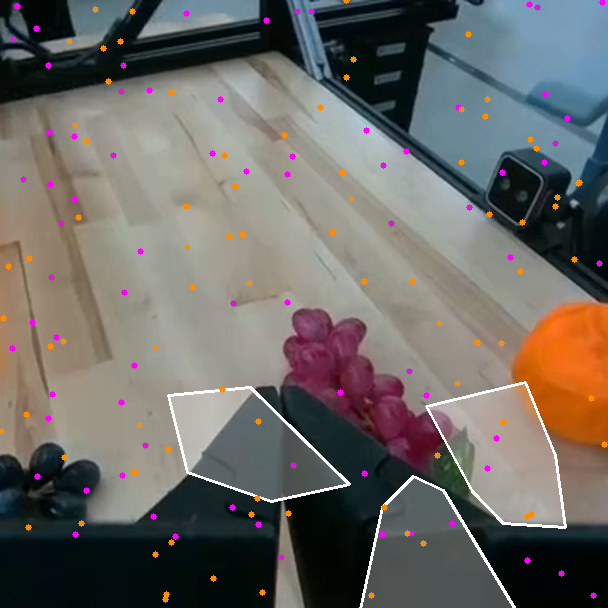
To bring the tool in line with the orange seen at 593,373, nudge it right.
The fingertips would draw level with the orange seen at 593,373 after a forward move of 0.14 metres.
